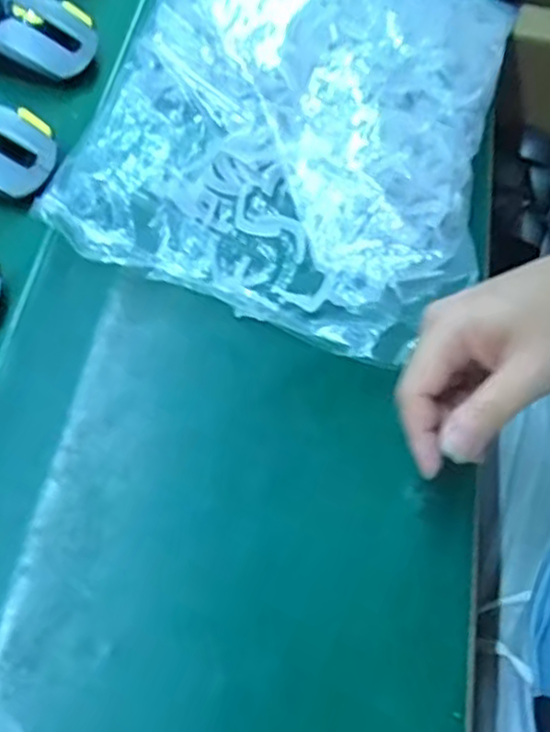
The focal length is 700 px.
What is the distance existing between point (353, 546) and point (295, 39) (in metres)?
0.38

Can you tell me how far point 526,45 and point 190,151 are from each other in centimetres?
48.9

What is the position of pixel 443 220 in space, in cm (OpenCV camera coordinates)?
(11.7, -10.1, 48.3)

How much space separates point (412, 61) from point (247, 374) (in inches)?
11.23

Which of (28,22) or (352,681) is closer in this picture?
(352,681)

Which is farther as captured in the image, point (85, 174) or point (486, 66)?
point (486, 66)

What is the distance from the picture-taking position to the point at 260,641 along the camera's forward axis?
1.264 feet

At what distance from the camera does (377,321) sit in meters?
0.44

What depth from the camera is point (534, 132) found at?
0.83m

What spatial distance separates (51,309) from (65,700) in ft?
0.76

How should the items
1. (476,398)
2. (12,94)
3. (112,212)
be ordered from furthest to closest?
(12,94) → (112,212) → (476,398)

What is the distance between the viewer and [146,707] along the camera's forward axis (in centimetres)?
36.8

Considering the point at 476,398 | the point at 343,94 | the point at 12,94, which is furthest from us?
the point at 12,94

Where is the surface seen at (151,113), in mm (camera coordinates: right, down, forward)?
(-92, -189, 521)

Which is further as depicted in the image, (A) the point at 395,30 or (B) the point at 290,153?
(A) the point at 395,30

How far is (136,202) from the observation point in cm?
47.4

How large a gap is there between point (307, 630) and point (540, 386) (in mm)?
180

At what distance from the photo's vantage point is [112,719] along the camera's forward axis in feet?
1.19

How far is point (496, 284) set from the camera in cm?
37.0

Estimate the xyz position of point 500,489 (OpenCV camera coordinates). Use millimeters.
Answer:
(174, 95, 543)

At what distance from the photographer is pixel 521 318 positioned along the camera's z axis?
0.36m

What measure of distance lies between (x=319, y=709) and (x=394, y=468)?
13.5cm

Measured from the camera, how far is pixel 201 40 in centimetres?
53.5
